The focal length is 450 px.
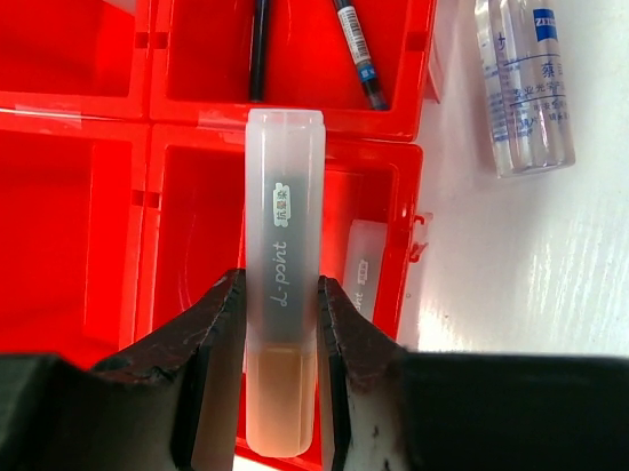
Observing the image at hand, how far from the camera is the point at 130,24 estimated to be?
289mm

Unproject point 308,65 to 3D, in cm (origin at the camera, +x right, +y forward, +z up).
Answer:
(-0.4, 25.0, 9.5)

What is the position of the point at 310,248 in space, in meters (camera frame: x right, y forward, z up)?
(-0.001, 0.137, -0.004)

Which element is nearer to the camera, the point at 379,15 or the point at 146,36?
the point at 146,36

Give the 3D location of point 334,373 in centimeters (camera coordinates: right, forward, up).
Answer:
(0.3, 7.4, -2.3)

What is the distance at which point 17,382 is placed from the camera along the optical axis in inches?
1.29

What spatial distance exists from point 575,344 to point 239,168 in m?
0.195

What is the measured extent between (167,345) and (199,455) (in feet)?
0.069

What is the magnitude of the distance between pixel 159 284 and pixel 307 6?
170mm

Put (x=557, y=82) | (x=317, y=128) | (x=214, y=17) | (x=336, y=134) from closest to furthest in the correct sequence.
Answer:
(x=317, y=128) < (x=336, y=134) < (x=557, y=82) < (x=214, y=17)

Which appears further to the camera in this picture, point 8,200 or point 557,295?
point 8,200

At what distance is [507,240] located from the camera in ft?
0.746

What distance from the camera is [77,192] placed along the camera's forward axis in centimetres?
29.8

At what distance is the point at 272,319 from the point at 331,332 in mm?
49

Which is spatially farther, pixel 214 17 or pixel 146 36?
pixel 214 17

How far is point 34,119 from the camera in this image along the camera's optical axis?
0.221m

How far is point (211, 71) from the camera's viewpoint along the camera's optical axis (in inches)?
8.78

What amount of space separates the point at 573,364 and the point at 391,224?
0.448ft

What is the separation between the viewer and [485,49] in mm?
207

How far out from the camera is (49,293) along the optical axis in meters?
0.291

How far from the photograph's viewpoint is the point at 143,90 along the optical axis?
0.199 m

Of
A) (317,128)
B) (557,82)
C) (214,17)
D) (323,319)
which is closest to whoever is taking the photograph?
(323,319)

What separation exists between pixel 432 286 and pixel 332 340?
16.1 cm
